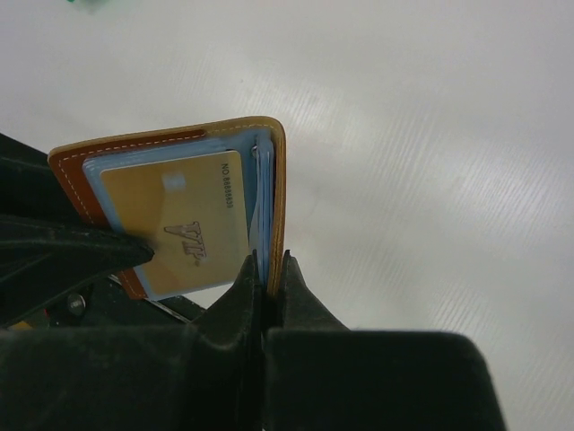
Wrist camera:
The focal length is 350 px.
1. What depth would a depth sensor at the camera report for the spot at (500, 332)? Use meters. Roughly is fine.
0.33 meters
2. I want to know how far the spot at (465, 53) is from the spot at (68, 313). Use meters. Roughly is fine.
0.56 meters
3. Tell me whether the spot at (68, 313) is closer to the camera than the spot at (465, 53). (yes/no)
no
